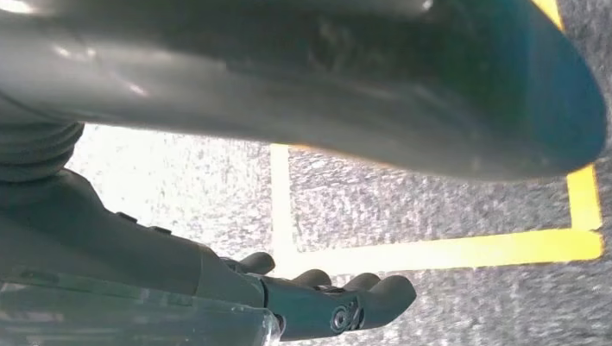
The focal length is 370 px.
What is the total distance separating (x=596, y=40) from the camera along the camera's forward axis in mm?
488

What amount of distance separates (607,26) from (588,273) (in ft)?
1.070

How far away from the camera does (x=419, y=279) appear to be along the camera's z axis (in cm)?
56.0

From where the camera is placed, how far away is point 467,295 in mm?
523

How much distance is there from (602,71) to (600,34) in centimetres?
5.1

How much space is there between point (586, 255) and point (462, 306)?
0.171 meters

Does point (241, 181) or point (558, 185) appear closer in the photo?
point (558, 185)

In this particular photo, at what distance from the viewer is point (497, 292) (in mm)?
503

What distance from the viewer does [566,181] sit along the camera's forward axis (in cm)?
47.8

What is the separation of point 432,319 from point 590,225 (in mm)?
246

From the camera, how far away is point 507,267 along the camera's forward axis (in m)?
0.502

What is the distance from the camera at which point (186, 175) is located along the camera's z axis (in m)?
0.801

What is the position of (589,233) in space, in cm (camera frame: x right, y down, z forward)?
(36.0, 7.7, 45.8)

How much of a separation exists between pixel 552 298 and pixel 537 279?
29mm

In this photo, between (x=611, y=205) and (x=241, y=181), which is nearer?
(x=611, y=205)

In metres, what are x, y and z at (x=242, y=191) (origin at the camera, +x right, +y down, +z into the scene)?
(-0.122, 0.035, 0.717)

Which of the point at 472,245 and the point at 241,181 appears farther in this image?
the point at 241,181

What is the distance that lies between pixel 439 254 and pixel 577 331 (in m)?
0.188

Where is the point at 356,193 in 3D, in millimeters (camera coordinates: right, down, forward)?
(88, 36, 639)

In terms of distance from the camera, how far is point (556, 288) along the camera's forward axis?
468mm

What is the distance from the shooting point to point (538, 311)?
18.69 inches
